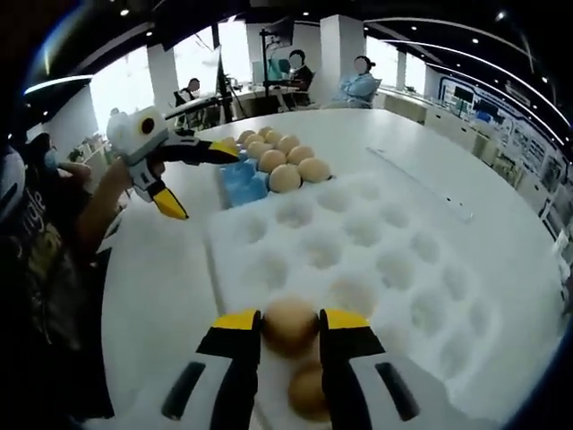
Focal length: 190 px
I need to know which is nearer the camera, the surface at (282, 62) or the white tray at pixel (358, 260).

The white tray at pixel (358, 260) is closer.

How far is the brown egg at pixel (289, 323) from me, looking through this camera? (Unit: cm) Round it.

Approximately 10 cm.

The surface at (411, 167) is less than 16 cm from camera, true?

No

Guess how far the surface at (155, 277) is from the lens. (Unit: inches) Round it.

The surface at (155, 277) sits about 7 in away.

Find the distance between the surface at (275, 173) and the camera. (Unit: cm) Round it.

23 cm.

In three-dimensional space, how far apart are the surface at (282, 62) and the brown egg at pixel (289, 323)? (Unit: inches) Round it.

About 165 in.

